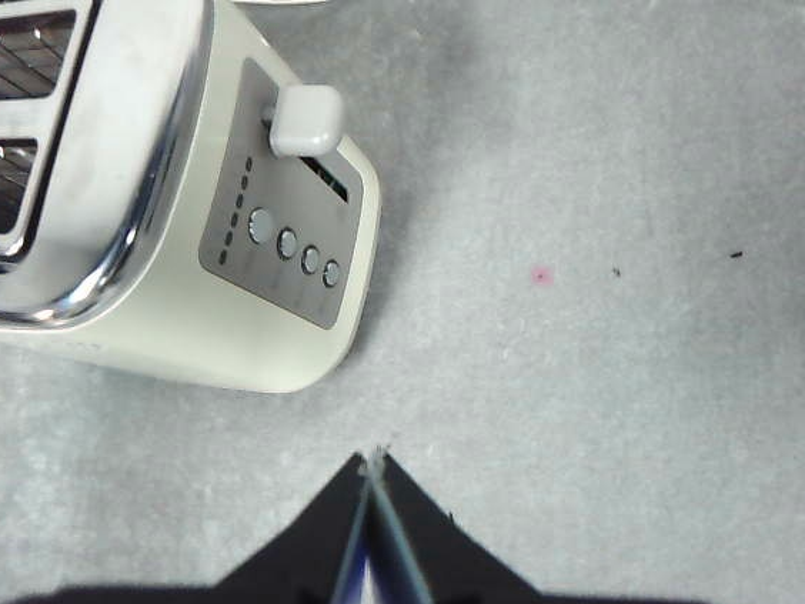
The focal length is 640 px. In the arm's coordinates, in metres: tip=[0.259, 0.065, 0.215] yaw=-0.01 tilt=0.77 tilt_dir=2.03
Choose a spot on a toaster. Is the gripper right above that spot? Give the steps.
Toaster: pixel (144, 203)
Going straight down, the gripper lands at: (547, 508)
Error right in the picture ≈ -0.094 m
Error up in the picture ≈ 0.090 m
Picture right, in the arm's axes = (cos(yaw), sin(yaw)) = (cos(-0.01), sin(-0.01)) = (1.000, -0.010)
Picture up, in the arm's axes = (-sin(yaw), cos(yaw)) = (0.010, 1.000)
Move = error right * picture right + error up * picture up = -0.094 * (1.000, -0.010) + 0.090 * (0.010, 1.000) = (-0.093, 0.091) m
New position = tip + move = (0.259, 0.065) + (-0.093, 0.091) = (0.166, 0.156) m
Distance to move = sqrt((-0.093)^2 + 0.091^2) = 0.130 m
Lined up (within 0.02 m)? 0.130 >= 0.02, so no
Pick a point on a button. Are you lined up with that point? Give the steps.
Button: pixel (261, 222)
Going straight down, the gripper lands at: (547, 508)
Error right in the picture ≈ -0.085 m
Error up in the picture ≈ 0.107 m
Picture right, in the arm's axes = (cos(yaw), sin(yaw)) = (cos(-0.01), sin(-0.01)) = (1.000, -0.010)
Picture up, in the arm's axes = (-sin(yaw), cos(yaw)) = (0.010, 1.000)
Move = error right * picture right + error up * picture up = -0.085 * (1.000, -0.010) + 0.107 * (0.010, 1.000) = (-0.084, 0.108) m
New position = tip + move = (0.259, 0.065) + (-0.084, 0.108) = (0.175, 0.173) m
Distance to move = sqrt((-0.084)^2 + 0.108^2) = 0.137 m
Lined up (within 0.02 m)? 0.137 >= 0.02, so no
